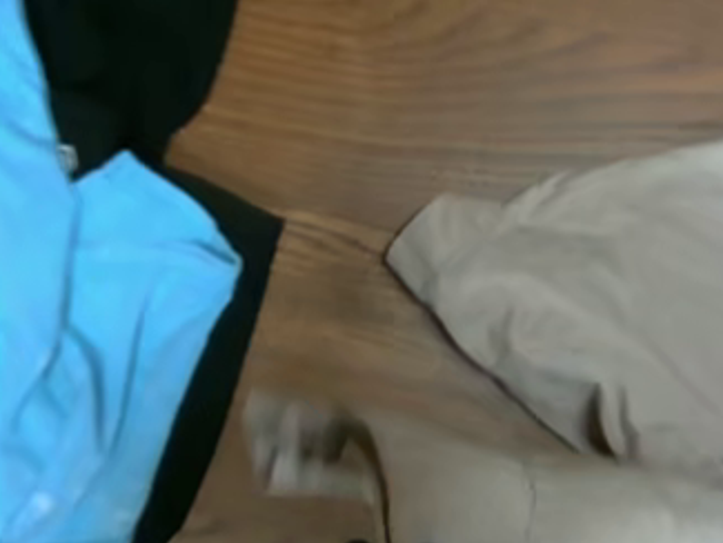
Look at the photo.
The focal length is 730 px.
Query: What is the distance between the camera and point (72, 87)? [centimetres] Return JSON.
Result: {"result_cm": 36.3}
Query: is point (446, 383) further away than 90 centimeters from cam
Return JSON.
Result: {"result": false}
Query: Tell me the distance from the camera to point (183, 152). [centimetres] Return JSON.
Result: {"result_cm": 38.4}
